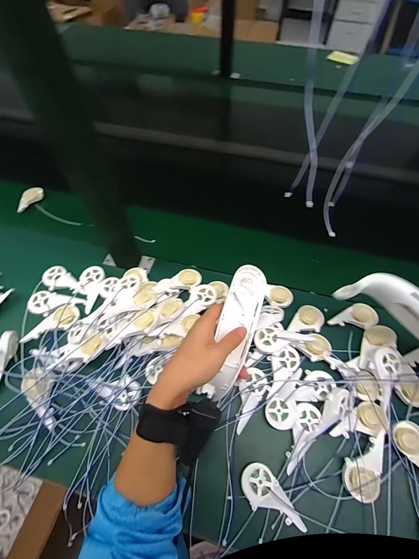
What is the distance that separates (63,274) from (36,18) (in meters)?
0.382

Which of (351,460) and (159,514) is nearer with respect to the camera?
(159,514)

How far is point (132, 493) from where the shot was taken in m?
0.280

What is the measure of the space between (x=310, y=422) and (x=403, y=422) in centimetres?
13.8

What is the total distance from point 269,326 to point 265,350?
0.041 meters

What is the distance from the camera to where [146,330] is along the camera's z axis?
40.6 centimetres

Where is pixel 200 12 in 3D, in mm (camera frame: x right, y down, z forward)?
(-73, -2099, 2019)

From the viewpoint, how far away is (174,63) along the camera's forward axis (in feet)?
4.679

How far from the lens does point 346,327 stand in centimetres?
45.0

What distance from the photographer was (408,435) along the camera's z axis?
0.366 metres

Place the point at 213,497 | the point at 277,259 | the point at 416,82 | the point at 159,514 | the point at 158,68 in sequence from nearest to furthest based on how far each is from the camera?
1. the point at 159,514
2. the point at 213,497
3. the point at 277,259
4. the point at 416,82
5. the point at 158,68

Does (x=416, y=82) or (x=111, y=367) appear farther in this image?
(x=416, y=82)

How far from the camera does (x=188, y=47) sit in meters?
1.362

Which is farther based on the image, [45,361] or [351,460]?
[45,361]

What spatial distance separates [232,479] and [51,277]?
1.518ft

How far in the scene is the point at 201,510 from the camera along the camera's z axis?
1.092 ft

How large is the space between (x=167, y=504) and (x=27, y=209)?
66.7 cm

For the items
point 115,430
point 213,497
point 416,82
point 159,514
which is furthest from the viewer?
point 416,82

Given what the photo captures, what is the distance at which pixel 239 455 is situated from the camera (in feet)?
1.241

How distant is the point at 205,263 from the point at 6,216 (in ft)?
1.612

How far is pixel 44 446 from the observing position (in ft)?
1.185

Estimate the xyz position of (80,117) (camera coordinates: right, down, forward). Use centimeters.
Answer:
(-14.8, -18.6, 29.5)

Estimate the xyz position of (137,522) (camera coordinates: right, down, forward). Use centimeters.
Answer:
(-7.4, 24.7, 26.2)
